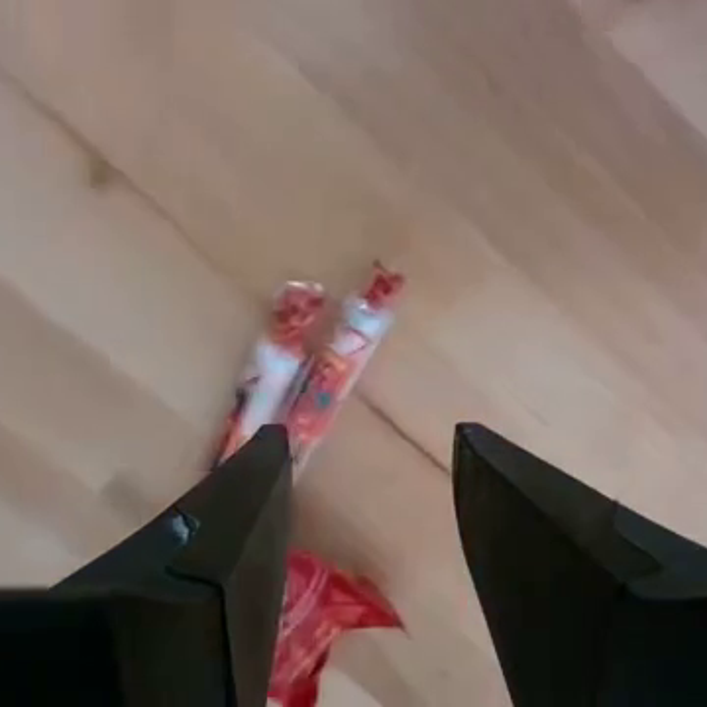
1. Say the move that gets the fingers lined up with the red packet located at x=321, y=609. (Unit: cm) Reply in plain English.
Move the gripper 1.2 centimeters left and 7.5 centimeters down.
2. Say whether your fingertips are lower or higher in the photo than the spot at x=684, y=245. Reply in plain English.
The fingertips are lower in the photo.
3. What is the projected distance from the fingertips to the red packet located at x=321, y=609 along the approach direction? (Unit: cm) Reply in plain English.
It's 4.6 centimeters.
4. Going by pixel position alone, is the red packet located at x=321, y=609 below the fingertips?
Yes.
